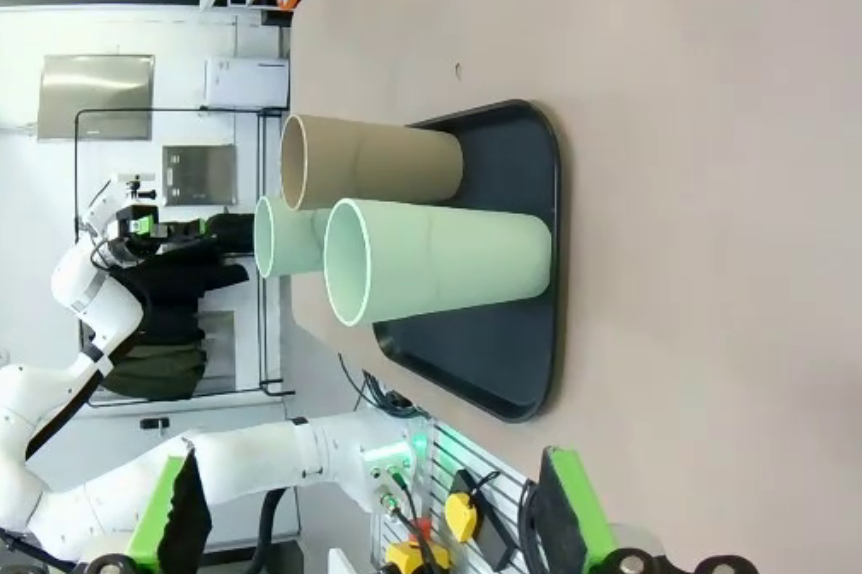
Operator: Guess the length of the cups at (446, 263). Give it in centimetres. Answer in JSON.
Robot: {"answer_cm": 17.2}
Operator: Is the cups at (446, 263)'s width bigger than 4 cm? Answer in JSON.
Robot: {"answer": true}
